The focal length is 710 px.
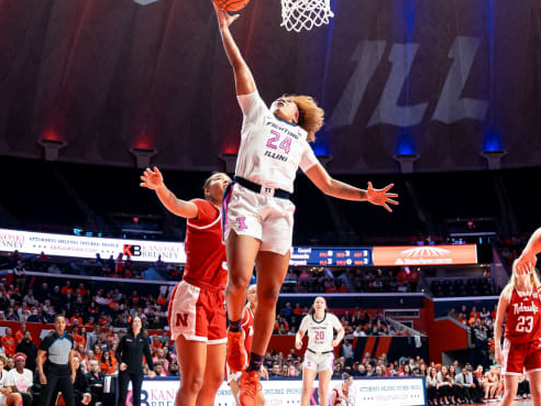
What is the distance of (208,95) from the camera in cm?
3653

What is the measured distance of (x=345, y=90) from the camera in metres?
35.9

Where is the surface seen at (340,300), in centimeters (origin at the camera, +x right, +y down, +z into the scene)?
(376, 526, 3786)

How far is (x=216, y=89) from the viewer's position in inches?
1417

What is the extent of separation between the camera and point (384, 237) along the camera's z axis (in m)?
41.5

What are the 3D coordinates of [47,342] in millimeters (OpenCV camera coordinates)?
(-3914, 2456, 12560)

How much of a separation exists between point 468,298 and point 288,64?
15.4 meters

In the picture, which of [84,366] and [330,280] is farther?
[330,280]

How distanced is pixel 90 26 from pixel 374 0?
13.1m

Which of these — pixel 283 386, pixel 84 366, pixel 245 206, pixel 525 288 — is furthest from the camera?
pixel 283 386

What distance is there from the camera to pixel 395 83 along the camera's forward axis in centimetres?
3534

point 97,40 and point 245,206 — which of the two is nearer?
point 245,206

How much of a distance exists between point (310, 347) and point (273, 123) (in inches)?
315

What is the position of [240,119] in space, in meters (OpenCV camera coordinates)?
(-1.58, -4.37, 36.93)

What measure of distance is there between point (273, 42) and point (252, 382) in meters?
30.1

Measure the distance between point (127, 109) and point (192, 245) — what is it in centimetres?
3097

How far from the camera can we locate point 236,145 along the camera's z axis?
1495 inches

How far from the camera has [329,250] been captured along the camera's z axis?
128ft

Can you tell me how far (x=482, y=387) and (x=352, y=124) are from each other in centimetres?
1581

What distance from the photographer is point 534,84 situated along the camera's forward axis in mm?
35065

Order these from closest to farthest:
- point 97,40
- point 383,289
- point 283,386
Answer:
point 283,386 → point 97,40 → point 383,289

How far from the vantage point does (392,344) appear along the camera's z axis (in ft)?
108

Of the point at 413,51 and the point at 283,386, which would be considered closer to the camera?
the point at 283,386
